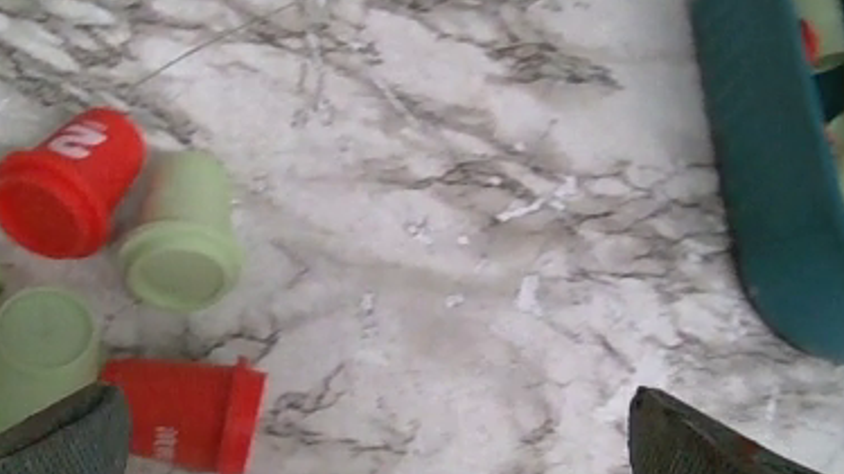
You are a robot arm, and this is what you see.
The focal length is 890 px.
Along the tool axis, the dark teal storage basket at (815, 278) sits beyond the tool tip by 139 millimetres.
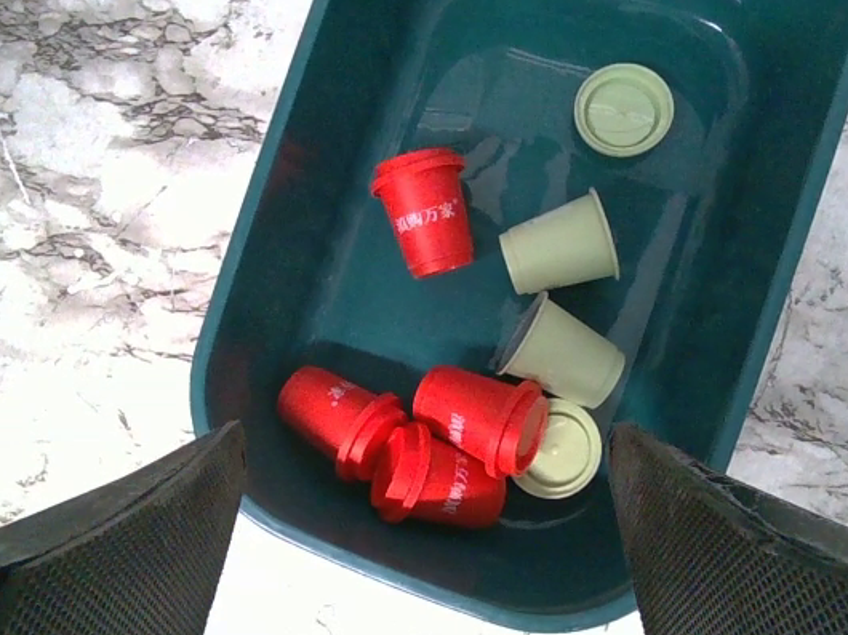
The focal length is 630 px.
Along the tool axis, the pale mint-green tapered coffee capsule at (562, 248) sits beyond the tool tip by 93 millimetres.
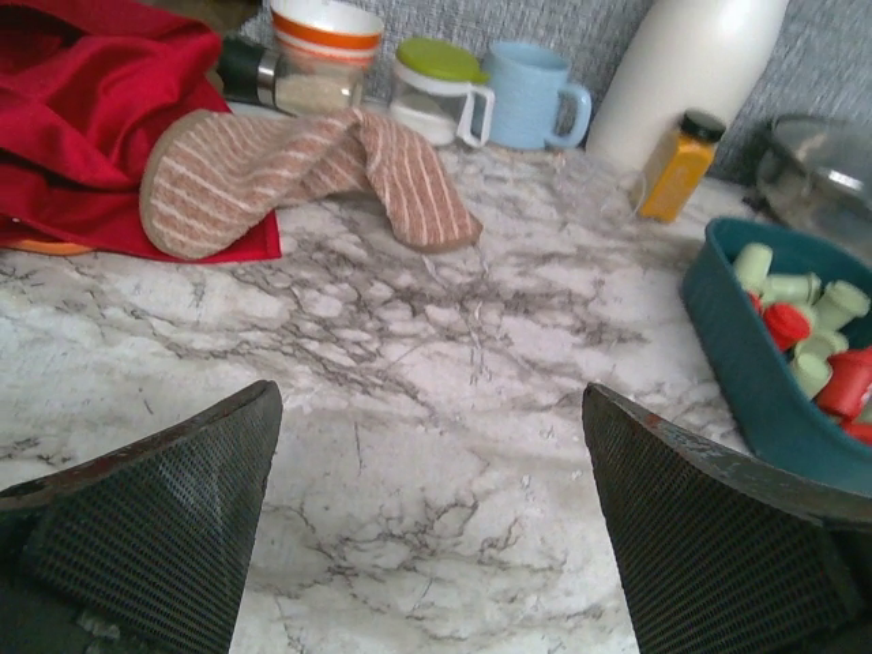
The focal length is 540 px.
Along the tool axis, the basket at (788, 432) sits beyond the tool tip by 81 millimetres.
